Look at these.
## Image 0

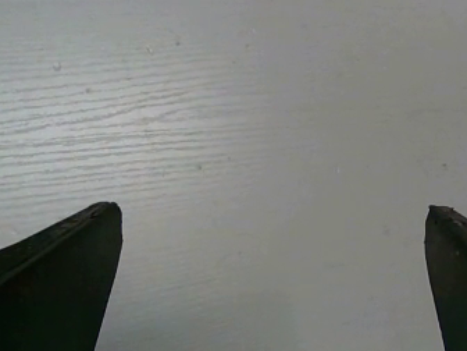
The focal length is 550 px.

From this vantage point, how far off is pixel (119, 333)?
0.294 m
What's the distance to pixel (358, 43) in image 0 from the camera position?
0.365 m
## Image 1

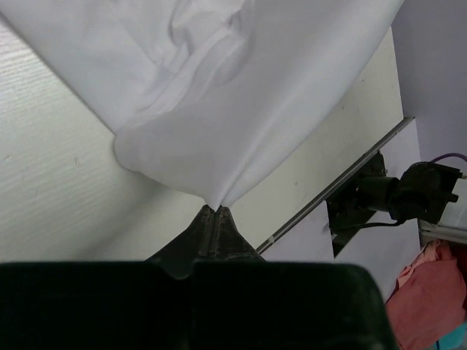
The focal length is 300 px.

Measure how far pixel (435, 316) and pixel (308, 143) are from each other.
0.616 m
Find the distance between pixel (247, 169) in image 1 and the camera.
0.153 m
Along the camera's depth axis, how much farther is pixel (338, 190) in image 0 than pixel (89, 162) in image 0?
0.049 m
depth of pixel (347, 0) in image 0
0.366 m
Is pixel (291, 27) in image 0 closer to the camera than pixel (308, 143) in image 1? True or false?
true
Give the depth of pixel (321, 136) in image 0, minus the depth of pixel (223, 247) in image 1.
0.256 m
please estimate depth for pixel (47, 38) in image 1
0.233 m
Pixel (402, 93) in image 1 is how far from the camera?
0.690 m
